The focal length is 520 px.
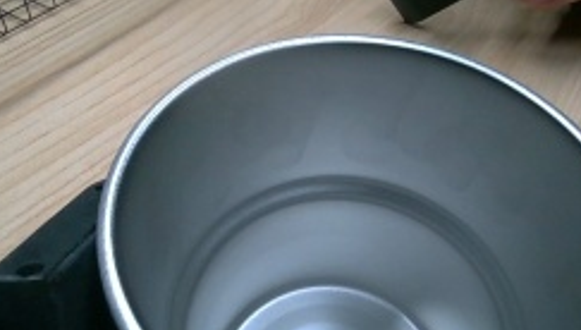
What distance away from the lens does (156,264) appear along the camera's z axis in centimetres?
8.2

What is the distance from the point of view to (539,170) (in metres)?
0.084

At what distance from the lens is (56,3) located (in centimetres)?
25.7

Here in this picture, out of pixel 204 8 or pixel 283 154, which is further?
pixel 204 8

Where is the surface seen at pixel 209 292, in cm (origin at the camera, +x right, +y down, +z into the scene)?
(-1.7, 2.6, 10.7)

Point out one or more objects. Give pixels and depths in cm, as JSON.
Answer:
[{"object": "steel cup", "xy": [371, 249], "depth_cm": 12.8}]

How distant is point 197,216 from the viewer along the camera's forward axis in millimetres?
94

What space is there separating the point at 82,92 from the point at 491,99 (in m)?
0.177

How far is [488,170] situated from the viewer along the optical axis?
93 mm

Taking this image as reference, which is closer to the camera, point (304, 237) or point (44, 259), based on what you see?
point (44, 259)

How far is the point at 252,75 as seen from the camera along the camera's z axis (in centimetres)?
8.8

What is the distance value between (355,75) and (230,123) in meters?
0.024

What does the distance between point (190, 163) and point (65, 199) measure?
0.111 metres

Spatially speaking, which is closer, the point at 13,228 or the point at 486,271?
the point at 486,271

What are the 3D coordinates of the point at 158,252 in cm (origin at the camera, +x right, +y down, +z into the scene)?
(-2.0, 1.4, 8.2)

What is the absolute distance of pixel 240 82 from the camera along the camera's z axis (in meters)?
0.087

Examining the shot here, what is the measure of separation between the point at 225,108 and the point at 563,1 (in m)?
0.205

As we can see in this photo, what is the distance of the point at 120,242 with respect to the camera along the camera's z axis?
0.064m
